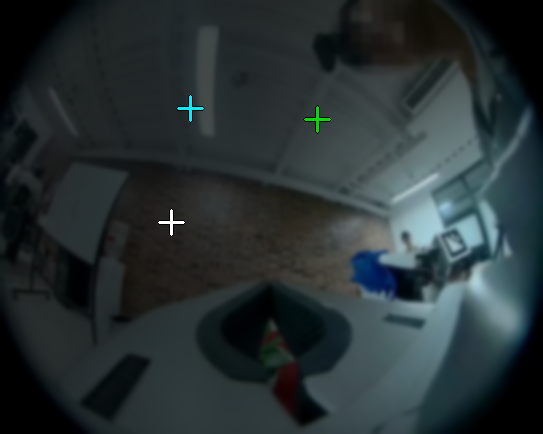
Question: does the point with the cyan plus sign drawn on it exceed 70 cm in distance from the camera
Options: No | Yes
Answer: Yes

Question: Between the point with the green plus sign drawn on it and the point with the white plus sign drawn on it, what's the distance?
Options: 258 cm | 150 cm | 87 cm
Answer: 258 cm

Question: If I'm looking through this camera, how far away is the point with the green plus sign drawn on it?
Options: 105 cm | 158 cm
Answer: 158 cm

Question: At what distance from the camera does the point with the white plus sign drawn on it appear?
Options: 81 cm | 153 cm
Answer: 153 cm

